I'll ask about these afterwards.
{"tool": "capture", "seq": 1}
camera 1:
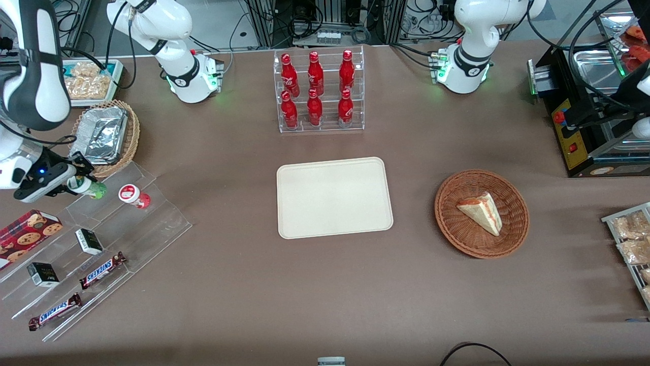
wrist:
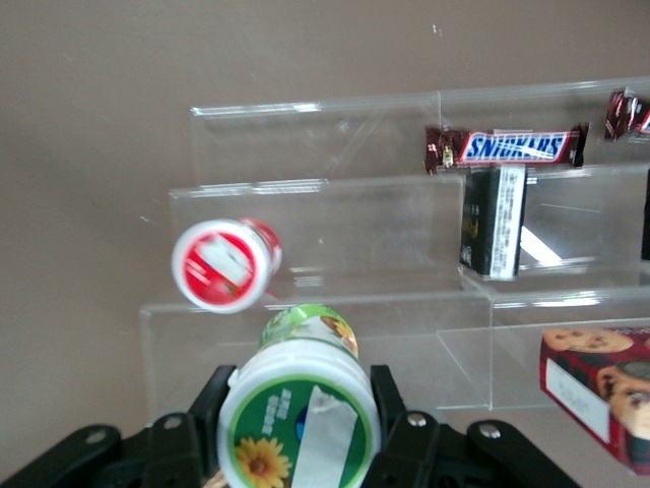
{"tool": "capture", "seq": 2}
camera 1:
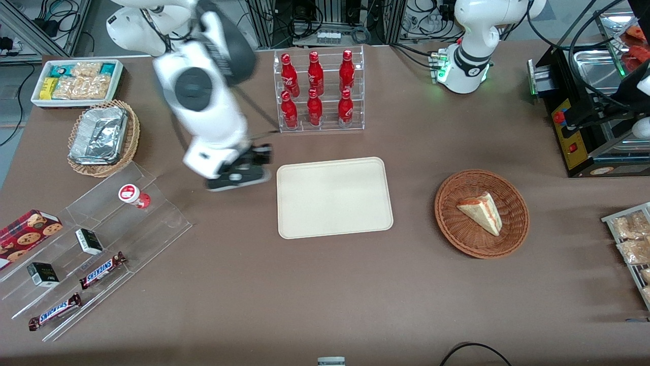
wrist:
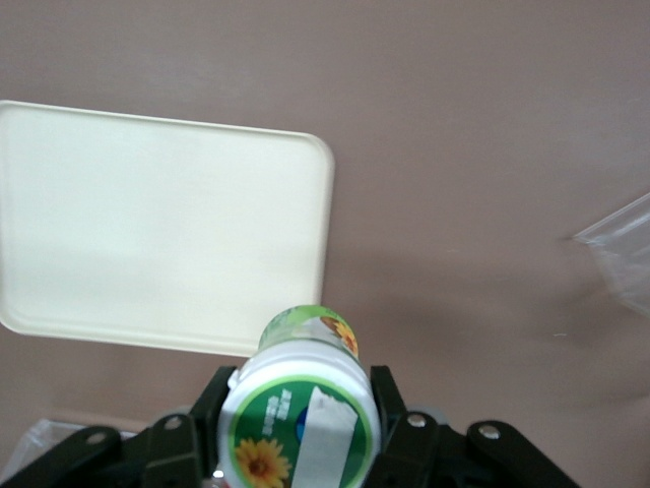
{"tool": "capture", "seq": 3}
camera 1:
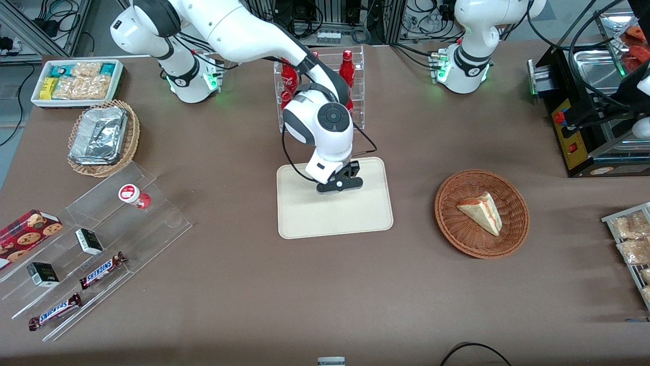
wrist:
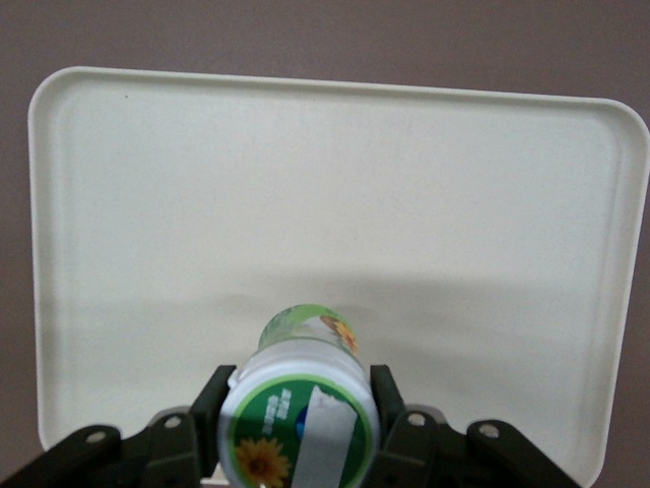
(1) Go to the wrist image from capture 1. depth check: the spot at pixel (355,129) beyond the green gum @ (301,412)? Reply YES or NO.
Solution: YES
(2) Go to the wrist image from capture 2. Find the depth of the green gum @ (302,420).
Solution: 4.7 in
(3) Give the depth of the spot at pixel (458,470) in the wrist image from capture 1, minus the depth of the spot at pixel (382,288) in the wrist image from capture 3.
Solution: -6.7 in
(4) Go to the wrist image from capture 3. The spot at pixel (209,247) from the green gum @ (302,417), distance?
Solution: 6.5 in
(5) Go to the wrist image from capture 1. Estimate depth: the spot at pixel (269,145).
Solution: 15.5 in
